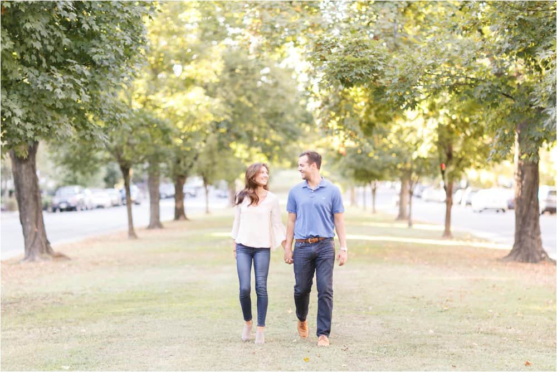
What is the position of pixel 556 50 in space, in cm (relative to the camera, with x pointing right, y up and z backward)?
(327, 159, -942)

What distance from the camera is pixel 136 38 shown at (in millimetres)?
11023

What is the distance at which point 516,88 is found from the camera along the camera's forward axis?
12703mm

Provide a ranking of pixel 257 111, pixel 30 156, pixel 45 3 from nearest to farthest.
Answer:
pixel 45 3 → pixel 30 156 → pixel 257 111

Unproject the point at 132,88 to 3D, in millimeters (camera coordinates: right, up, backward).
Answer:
(-4321, 2875, -23812)

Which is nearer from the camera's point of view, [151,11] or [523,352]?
[523,352]

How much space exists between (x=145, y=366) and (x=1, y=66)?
14.5 ft

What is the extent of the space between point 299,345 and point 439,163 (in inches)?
834

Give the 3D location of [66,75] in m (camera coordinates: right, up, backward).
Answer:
(-2.64, 1.38, -9.99)

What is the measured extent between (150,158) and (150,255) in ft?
30.3

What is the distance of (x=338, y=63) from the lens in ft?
38.9

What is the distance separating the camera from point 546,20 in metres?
10.8

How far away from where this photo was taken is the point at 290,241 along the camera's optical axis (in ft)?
26.6

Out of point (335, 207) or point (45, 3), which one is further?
point (45, 3)

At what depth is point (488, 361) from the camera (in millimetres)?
7387

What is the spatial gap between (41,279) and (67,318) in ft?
17.9

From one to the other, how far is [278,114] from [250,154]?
629cm

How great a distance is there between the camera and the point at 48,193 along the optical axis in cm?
6019

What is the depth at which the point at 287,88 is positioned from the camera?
3628 cm

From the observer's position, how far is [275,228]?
8.16m

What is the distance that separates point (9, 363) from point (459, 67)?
8019mm

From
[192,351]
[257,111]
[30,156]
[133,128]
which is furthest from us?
[257,111]

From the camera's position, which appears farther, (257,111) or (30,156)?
(257,111)
